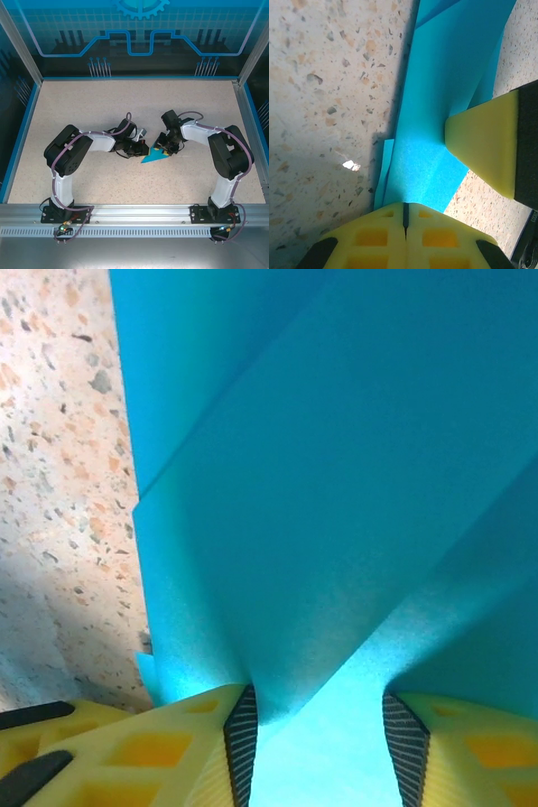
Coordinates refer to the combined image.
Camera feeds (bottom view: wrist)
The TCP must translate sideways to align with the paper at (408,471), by 0.011 m right.
